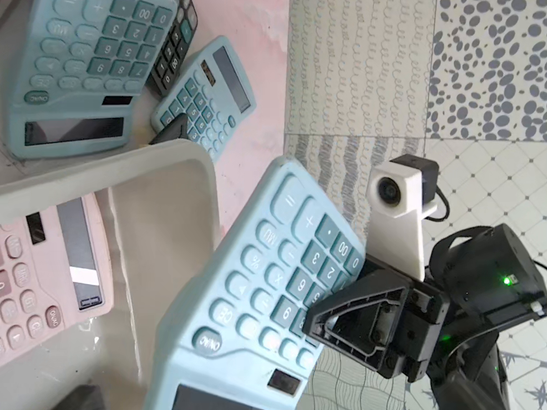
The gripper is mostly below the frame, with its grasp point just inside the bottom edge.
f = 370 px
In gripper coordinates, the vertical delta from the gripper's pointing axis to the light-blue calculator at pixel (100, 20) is 7.0 cm up.
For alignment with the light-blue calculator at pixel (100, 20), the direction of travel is left.
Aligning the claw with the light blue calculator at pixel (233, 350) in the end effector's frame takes 2.1 cm left and 6.8 cm down.
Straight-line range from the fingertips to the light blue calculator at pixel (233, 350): 10.5 cm.
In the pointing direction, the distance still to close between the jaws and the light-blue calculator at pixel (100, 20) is 23.8 cm.
